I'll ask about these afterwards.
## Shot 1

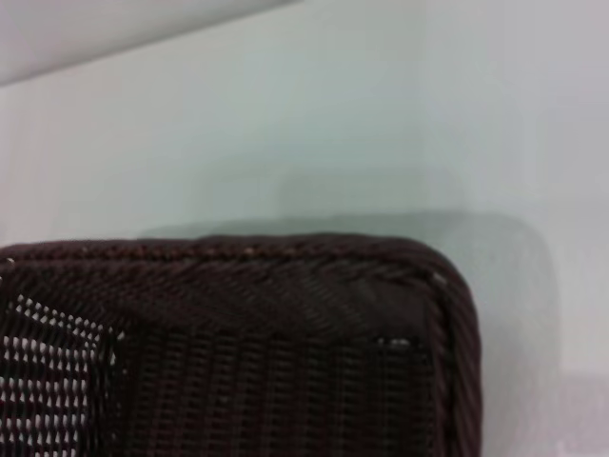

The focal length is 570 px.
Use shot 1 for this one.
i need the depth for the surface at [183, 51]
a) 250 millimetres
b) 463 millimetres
b
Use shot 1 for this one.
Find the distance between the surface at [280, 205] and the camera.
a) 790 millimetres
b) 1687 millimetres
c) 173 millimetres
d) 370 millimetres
d
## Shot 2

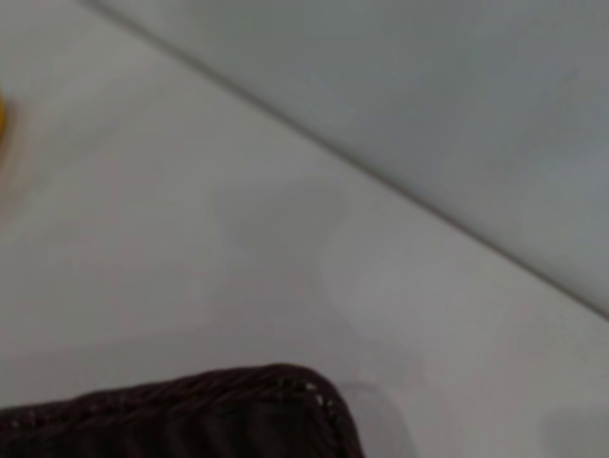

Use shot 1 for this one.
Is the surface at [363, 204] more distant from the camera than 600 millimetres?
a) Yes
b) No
b
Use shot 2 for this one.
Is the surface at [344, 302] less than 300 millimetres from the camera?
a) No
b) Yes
a
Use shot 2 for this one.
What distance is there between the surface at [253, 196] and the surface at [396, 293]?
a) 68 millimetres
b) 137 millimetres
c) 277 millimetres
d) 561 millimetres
b
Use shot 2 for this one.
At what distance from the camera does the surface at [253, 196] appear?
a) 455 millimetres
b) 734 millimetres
a
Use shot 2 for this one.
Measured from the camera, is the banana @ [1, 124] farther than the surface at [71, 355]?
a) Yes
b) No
a
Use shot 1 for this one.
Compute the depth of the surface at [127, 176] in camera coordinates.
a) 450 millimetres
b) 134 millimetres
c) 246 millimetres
a
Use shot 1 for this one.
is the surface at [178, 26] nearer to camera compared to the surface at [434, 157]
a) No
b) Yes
a
